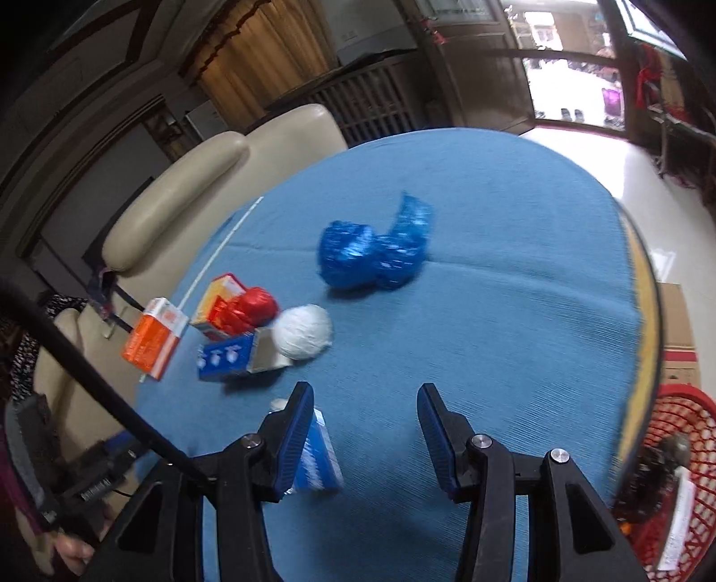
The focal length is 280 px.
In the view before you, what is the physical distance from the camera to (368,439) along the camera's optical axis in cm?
19.0

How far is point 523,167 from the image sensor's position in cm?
31.0

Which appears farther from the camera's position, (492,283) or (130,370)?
(130,370)

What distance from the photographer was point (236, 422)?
0.252m

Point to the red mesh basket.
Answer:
(685, 430)

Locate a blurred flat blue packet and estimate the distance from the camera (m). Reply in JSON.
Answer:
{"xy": [320, 452], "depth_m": 0.184}

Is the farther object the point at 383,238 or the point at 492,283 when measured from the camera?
the point at 383,238

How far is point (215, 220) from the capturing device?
26.03 inches

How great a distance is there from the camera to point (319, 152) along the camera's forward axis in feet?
2.704

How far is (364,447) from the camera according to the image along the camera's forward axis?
186 mm

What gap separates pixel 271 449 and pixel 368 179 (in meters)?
0.489

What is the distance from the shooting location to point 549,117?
1529 millimetres

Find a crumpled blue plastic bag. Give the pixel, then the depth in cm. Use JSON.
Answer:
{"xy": [372, 255], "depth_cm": 24.9}

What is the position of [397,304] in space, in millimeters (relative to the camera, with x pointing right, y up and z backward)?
(32, 10, -257)

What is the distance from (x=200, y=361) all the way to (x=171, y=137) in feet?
15.566

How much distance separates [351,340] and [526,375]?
0.508 feet

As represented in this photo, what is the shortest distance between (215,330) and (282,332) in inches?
6.05

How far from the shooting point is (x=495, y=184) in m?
0.309

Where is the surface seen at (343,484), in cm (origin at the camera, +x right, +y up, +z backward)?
(-1.4, -12.4, -17.4)
